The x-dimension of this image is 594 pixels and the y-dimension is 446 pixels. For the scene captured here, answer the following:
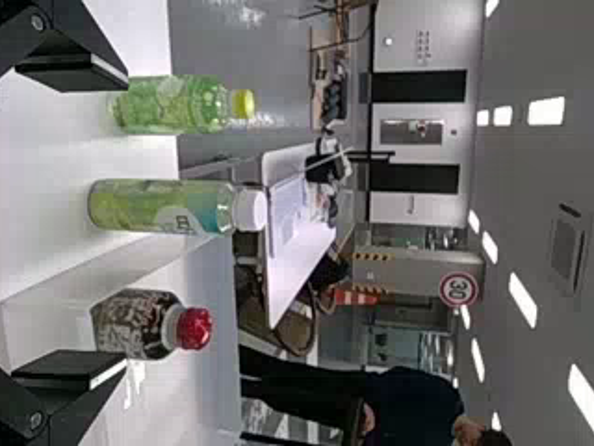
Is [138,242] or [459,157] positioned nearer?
[138,242]

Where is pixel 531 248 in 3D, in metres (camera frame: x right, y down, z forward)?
(2.856, 0.305, 4.742)

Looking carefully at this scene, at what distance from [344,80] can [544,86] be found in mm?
2405

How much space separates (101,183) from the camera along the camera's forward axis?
1.381 ft

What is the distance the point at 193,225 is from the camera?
1.279 feet

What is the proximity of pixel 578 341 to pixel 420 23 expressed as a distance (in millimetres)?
6773

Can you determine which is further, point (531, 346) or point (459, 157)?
point (459, 157)

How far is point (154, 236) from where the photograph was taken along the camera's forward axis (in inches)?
19.86

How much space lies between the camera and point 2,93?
0.326 meters

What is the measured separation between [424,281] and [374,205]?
92.63 inches

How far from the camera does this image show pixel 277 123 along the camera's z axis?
3533 mm

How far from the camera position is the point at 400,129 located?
28.594ft

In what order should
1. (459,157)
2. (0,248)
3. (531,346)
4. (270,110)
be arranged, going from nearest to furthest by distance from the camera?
1. (0,248)
2. (270,110)
3. (531,346)
4. (459,157)

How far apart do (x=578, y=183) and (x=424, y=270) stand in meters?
4.282

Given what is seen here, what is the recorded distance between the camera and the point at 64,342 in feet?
0.976

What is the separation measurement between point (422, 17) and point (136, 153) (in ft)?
29.075

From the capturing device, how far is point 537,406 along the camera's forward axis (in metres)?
4.246

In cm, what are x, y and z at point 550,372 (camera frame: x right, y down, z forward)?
(260.2, 153.8, 398.7)

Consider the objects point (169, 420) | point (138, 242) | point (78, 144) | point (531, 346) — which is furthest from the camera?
point (531, 346)

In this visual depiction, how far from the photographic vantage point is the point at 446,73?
317.82 inches

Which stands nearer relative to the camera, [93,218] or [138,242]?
[93,218]

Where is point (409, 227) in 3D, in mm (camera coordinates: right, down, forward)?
(2635, 108, 9312)

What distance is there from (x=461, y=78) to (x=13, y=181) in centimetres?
895.6
